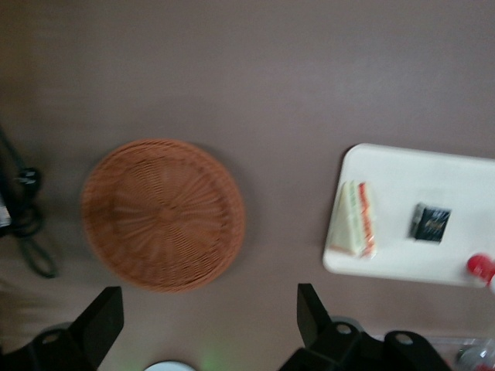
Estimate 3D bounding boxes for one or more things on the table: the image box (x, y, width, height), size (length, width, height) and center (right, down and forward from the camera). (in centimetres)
brown wicker basket: [82, 139, 163, 152], [28.3, 28.2, 5.9], [-15.0, 5.5, 56.2] cm

